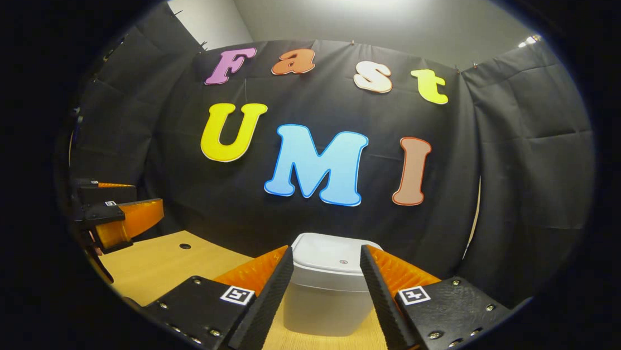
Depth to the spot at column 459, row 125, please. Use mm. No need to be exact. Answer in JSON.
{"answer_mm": 594}
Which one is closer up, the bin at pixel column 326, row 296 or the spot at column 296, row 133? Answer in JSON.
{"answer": "bin at pixel column 326, row 296"}
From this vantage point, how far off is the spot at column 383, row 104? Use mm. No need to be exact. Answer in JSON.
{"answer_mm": 655}
